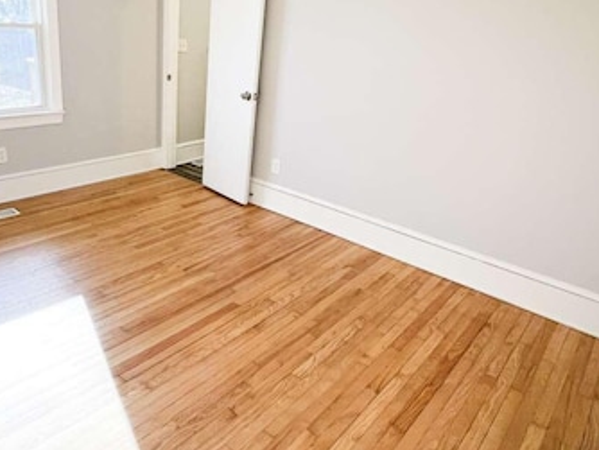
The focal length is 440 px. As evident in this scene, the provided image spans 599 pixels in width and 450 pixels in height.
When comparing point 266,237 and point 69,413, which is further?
point 266,237

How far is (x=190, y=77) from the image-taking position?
4.53 metres

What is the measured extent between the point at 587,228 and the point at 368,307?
47.8 inches

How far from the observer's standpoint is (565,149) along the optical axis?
8.63ft

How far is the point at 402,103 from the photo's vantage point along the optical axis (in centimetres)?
302

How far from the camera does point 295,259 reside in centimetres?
313

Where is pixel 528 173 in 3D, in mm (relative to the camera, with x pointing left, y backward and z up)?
(-1230, -2757, 309)

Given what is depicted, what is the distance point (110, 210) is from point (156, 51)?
170 centimetres

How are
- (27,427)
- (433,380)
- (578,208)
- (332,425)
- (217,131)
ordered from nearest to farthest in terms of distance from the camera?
(27,427) < (332,425) < (433,380) < (578,208) < (217,131)

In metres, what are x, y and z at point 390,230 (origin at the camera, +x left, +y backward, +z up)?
(-0.59, -3.32, -0.02)

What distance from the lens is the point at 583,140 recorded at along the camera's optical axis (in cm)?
258

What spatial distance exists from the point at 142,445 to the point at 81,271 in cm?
131

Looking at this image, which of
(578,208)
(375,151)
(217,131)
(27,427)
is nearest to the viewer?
(27,427)

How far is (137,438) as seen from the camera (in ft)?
5.42

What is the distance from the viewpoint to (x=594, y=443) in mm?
2076

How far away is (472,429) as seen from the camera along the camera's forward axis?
2.02m

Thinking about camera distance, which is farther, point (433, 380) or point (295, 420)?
point (433, 380)

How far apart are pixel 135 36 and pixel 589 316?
3.92m

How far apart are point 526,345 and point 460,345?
0.37m

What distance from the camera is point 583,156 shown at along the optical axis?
2.60 metres

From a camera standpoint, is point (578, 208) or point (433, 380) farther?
point (578, 208)

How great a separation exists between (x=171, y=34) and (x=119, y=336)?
10.0 ft

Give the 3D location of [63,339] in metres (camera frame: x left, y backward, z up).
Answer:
(1.16, -2.02, -0.56)
